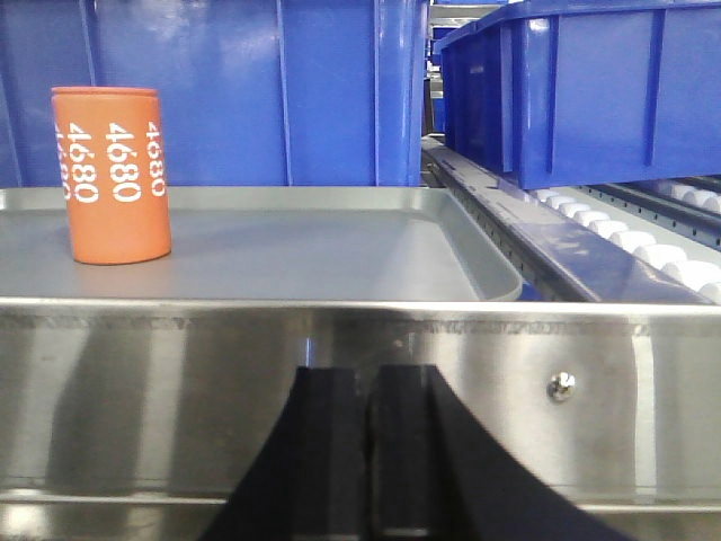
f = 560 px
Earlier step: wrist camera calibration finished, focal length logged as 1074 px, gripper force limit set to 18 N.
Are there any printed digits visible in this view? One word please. Yes
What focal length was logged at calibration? 1074 px
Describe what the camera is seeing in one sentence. An orange cylinder printed with 4680 stands on a flat grey surface behind a shiny metal frame, with blue plastic bins and a row of white rollers behind and to the right, and dark gripper jaws at the bottom.
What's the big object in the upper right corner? It's a blue plastic bin.
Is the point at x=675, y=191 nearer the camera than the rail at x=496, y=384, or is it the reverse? the rail at x=496, y=384
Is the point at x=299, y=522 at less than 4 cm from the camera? nope
